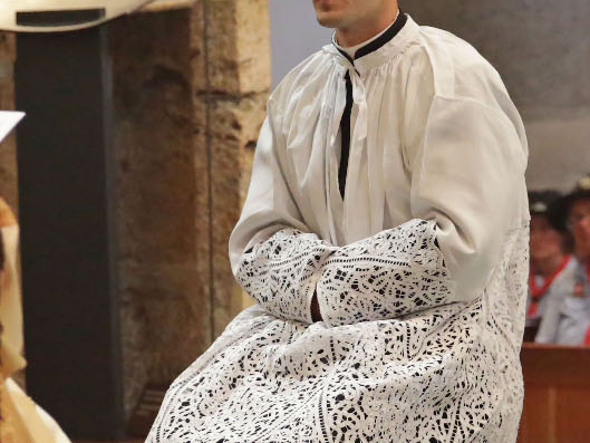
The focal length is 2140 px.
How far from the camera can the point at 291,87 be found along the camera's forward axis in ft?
13.6

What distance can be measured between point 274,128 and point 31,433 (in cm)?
173

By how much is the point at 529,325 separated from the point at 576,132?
245 centimetres

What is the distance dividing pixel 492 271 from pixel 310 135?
47 cm

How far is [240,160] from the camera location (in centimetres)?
551

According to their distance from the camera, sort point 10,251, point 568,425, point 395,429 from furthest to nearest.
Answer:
point 568,425 > point 395,429 > point 10,251

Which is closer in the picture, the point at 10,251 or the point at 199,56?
the point at 10,251

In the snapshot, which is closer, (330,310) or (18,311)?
(18,311)

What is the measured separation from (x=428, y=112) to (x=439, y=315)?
373 millimetres

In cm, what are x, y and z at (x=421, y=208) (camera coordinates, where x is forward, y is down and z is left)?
(375, -2, -22)

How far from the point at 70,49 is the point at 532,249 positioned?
2078mm

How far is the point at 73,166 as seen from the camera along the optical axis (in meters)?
5.52

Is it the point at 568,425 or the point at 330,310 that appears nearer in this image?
the point at 330,310

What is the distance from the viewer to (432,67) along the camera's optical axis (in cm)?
389

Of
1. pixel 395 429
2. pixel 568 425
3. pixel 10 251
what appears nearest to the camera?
pixel 10 251

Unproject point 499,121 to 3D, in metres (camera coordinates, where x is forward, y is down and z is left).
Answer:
(3.85, -0.18, -0.37)

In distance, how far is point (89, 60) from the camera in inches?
215

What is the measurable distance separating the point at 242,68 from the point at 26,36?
1.86 feet

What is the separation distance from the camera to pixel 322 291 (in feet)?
12.3

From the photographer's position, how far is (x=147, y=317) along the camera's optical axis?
18.9ft

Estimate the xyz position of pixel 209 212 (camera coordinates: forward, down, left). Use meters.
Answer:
(5.58, -0.02, 0.22)

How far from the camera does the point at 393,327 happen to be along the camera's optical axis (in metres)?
3.69

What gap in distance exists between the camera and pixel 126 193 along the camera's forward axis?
575cm
